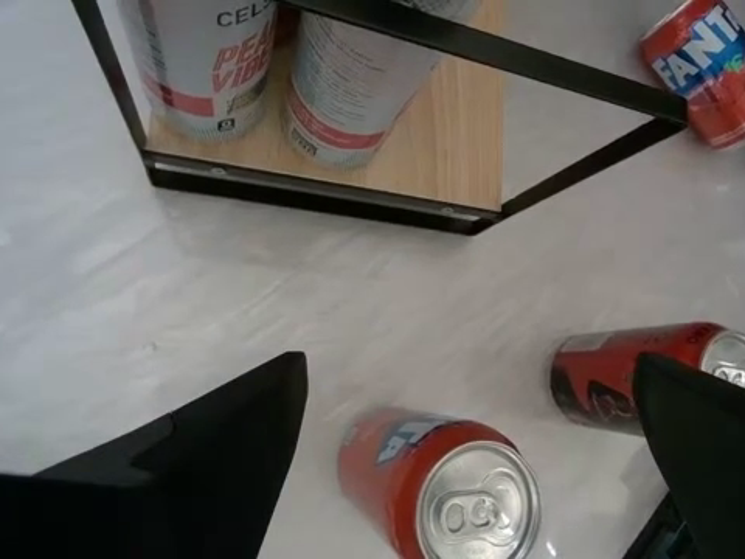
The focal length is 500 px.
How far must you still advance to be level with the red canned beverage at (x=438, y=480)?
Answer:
2.1 in.
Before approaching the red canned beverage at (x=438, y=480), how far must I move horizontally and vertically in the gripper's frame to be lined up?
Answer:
0.1 in to the left and 3.0 in down.
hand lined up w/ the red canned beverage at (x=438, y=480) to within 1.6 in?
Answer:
nope
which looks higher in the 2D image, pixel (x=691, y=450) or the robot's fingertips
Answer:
The robot's fingertips.
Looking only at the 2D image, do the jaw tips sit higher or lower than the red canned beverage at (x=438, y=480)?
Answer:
Higher.
